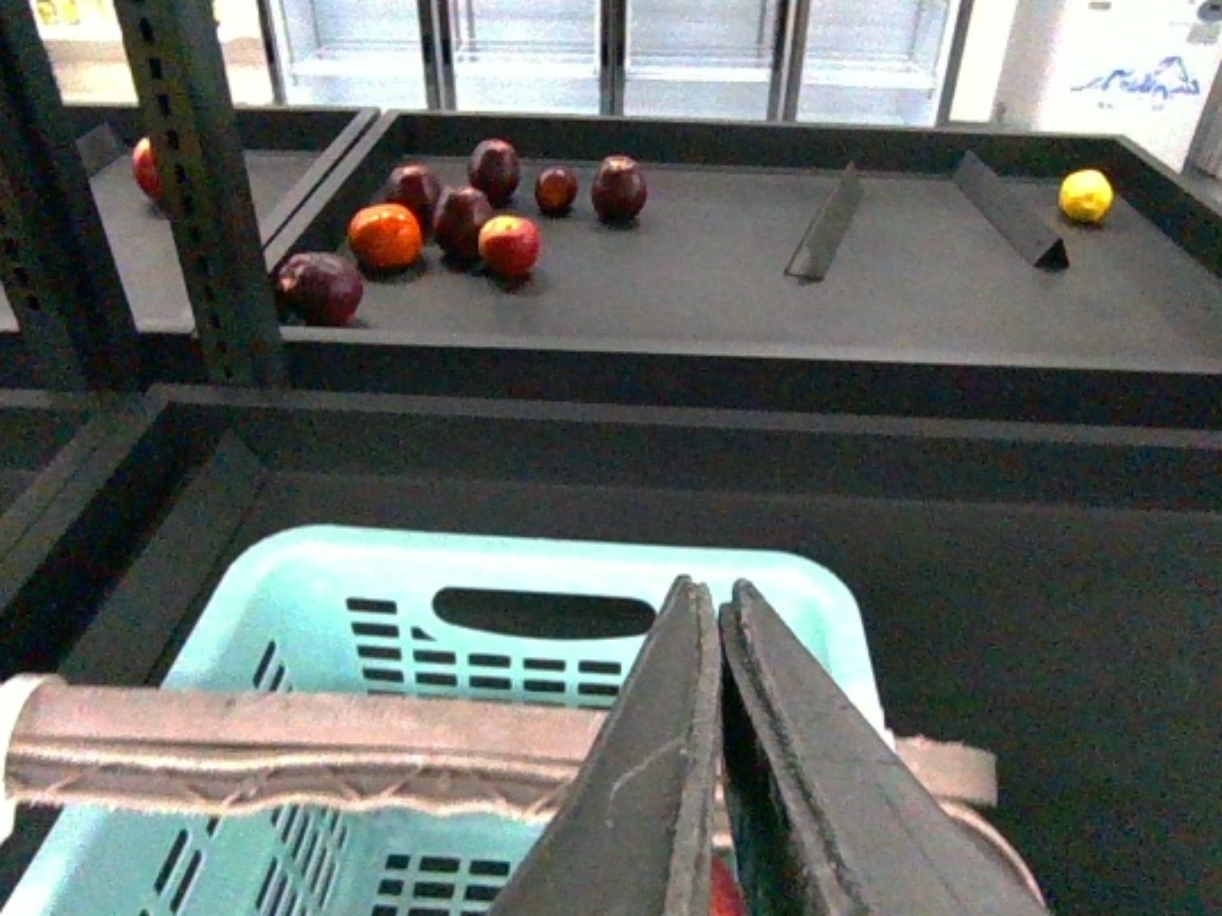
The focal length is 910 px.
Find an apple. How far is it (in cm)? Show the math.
Position in the image: (511, 236)
Opposite edges: (510, 216), (510, 280)
Apparent span = 280 − 216 = 64 px
Physical span ≈ 7.6 cm
Depth = focal length × physical span ÷ apparent span = 910 × 7.6 ÷ 64 = 108.1 cm
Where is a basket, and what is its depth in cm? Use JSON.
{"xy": [325, 606], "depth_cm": 42.4}
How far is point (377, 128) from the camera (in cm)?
139.5
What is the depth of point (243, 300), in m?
0.73
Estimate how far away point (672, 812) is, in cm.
6.5
